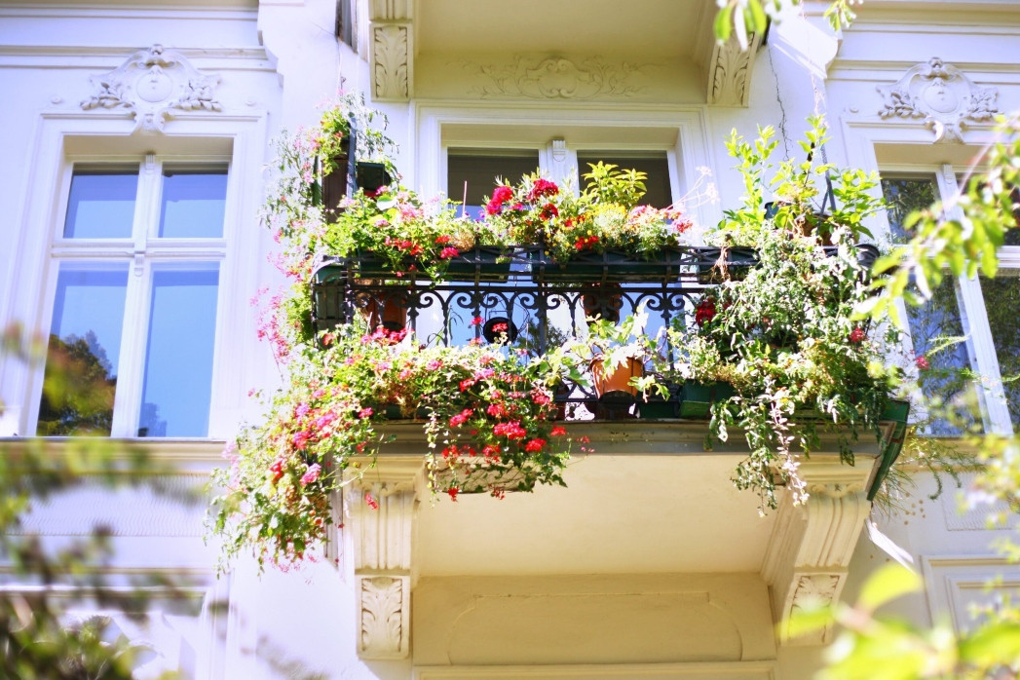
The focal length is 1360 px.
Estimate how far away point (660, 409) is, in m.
5.746
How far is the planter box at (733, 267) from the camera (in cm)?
613.7
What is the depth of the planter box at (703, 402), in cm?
568.0
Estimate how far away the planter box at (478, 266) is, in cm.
603.1
